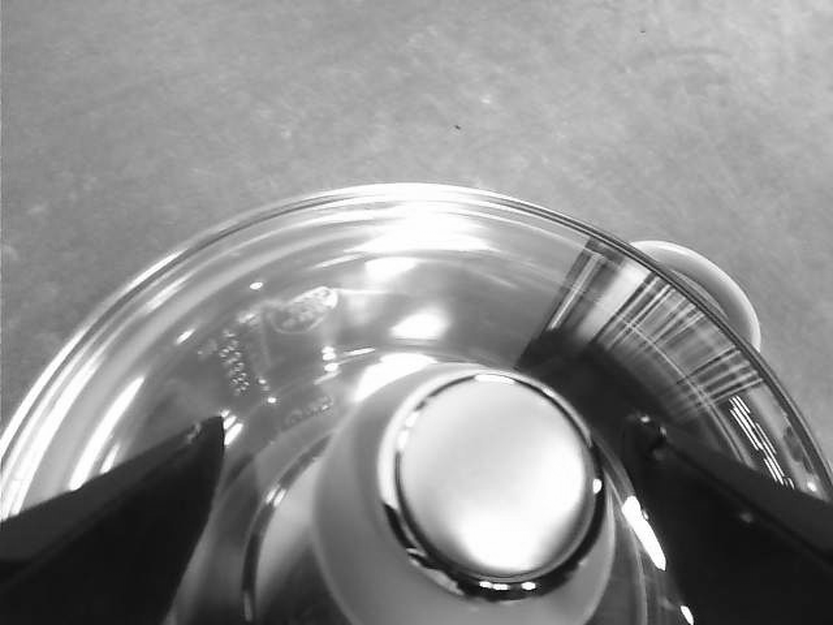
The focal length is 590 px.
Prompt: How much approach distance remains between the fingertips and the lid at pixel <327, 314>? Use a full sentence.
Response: To be level with the lid at pixel <327, 314>, the gripper must still advance 99 mm.

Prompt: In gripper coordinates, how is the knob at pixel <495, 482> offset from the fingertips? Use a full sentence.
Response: The three-part move needed to put the fingertips on the knob at pixel <495, 482> is 14 mm right, 2 mm down and 15 mm back.

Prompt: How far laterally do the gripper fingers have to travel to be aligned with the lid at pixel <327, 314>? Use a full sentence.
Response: With respect to the gripper tips, the lateral displacement of the lid at pixel <327, 314> is 38 mm left.

